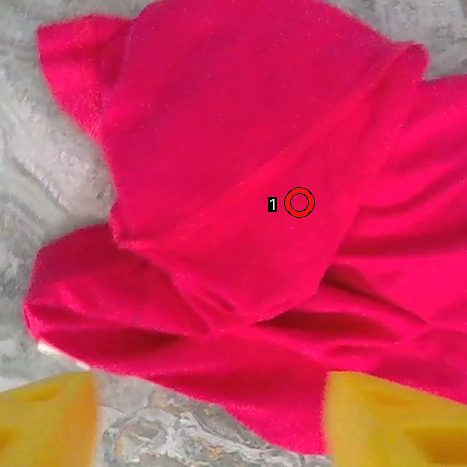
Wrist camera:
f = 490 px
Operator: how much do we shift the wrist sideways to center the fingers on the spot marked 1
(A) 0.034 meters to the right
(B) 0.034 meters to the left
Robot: A
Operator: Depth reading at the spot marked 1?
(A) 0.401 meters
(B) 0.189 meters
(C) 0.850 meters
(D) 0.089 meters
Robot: B
